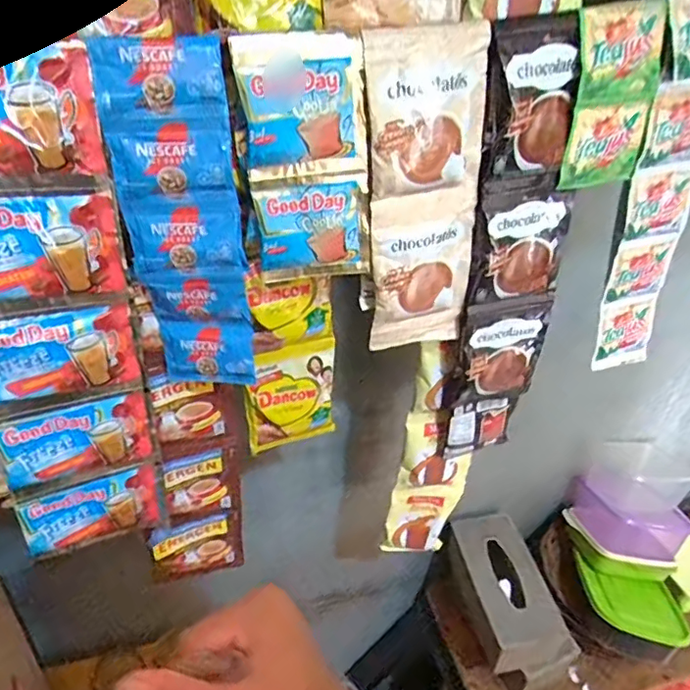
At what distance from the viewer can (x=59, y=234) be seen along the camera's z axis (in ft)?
1.207

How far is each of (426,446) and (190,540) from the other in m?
0.292

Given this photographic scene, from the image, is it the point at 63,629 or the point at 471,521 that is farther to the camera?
the point at 471,521

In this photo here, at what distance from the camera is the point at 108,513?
51.4 cm

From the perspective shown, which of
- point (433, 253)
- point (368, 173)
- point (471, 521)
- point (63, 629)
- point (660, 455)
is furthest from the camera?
point (660, 455)

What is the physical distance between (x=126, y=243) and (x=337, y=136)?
0.170m

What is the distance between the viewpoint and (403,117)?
0.392 metres

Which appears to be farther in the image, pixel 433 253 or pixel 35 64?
pixel 433 253

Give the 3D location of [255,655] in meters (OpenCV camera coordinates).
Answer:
(-0.042, 0.144, 0.253)

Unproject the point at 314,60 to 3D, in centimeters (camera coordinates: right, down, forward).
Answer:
(-2.0, -18.6, 35.7)

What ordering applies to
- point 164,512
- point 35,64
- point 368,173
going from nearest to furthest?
point 35,64 < point 368,173 < point 164,512

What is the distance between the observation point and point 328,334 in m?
0.519

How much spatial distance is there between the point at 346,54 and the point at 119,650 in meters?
0.900

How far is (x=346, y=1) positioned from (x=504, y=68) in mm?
123

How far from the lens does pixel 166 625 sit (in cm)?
87.9

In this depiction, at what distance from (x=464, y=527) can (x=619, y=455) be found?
0.383 m

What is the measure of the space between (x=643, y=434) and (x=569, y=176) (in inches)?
31.20

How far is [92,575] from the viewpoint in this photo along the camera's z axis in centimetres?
85.8

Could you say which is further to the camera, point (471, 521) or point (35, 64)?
point (471, 521)

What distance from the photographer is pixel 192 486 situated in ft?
1.893

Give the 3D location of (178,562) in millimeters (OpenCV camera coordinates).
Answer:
(-190, 248, 624)

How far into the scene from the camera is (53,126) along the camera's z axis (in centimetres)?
33.4

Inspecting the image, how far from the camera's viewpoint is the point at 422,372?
0.590 m
